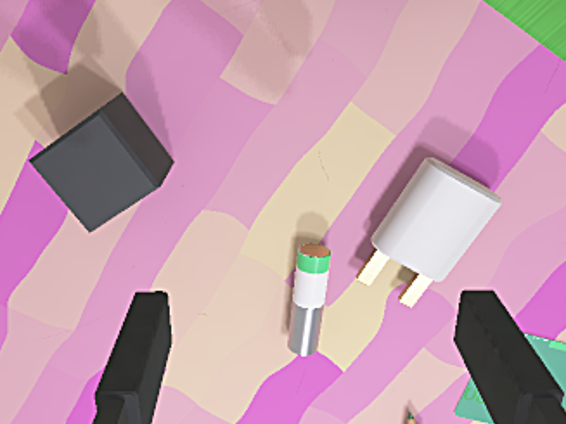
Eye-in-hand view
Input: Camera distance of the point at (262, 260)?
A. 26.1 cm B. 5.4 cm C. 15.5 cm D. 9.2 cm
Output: A.
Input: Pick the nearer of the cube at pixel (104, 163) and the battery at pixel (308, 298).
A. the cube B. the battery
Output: A.
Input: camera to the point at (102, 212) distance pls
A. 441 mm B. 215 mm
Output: B.
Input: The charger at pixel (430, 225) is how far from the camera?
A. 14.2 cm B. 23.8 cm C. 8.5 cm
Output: B.
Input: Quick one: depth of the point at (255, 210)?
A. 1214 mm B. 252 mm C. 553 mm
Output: B.
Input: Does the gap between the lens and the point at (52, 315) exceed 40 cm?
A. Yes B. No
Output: B.
